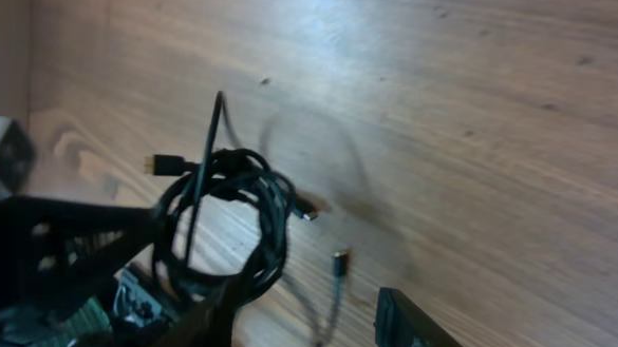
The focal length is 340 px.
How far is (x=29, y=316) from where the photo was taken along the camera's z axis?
16.9cm

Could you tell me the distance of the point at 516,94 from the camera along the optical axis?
25.9 centimetres

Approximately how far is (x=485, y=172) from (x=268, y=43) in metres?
0.252

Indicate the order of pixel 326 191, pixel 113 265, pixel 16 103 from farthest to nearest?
pixel 16 103, pixel 326 191, pixel 113 265

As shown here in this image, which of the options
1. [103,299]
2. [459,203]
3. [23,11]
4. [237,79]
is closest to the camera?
[459,203]

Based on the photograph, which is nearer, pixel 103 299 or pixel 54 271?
pixel 54 271

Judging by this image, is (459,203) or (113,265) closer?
(113,265)

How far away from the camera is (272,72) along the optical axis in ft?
1.227

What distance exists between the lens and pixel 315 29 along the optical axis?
341 mm

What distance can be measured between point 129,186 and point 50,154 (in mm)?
275

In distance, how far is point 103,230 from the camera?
204mm

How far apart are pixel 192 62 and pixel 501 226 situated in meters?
0.389

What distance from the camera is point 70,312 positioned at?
0.636ft

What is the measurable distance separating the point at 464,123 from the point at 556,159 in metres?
0.070

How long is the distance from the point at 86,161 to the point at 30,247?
19.97 inches

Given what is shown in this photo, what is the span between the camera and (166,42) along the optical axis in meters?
0.458

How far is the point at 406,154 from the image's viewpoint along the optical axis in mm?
308

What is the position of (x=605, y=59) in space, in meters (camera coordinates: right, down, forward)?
(0.201, -0.077, 0.230)

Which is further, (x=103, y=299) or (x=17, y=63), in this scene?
(x=17, y=63)

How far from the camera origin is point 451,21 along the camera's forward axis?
27.7 cm

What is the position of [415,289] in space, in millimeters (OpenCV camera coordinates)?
(100, 109, 318)

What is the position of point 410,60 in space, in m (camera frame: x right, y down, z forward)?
(0.088, -0.098, 0.297)

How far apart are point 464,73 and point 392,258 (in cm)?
17.7
